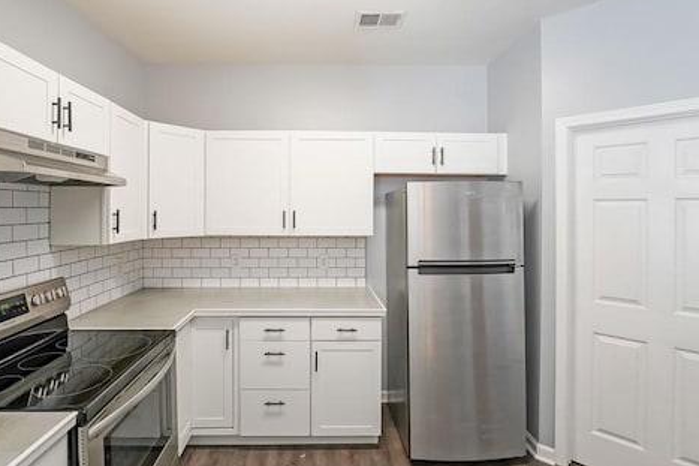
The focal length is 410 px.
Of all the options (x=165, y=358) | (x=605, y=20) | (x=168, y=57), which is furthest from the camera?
(x=168, y=57)

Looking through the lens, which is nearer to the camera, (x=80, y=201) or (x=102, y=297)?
(x=80, y=201)

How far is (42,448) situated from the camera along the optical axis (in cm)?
112

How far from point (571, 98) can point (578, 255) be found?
95cm

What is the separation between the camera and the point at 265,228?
2.95m

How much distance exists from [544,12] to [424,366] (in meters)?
2.26

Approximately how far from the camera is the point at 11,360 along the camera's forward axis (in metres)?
1.63

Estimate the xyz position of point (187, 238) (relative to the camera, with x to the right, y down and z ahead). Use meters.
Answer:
(-1.31, 0.04, 3.22)

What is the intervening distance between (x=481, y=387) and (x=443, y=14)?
7.47 ft

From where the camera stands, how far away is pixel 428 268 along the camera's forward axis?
8.49ft

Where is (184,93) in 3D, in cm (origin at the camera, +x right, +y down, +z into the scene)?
(-134, -113, 319)

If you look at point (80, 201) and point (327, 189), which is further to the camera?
point (327, 189)

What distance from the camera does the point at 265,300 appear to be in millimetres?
2878

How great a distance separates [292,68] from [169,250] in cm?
177

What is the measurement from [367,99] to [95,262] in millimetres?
2318

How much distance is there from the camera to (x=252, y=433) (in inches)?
105

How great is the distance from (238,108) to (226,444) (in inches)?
95.7

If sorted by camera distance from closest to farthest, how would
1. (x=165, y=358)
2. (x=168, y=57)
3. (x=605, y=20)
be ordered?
(x=165, y=358) → (x=605, y=20) → (x=168, y=57)

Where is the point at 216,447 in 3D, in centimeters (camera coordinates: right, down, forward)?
(-88, 139, 271)

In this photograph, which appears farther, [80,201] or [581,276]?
[581,276]

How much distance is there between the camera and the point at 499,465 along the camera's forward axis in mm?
2696

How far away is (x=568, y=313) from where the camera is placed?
104 inches

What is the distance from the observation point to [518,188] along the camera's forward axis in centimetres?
263
